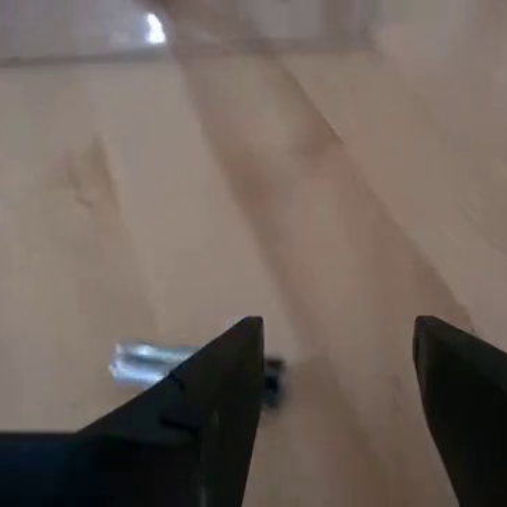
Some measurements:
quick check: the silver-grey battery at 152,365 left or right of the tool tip Left.
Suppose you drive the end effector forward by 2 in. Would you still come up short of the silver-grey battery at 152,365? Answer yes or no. No.
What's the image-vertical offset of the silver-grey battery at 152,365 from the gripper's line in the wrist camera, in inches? 0.8 in down.
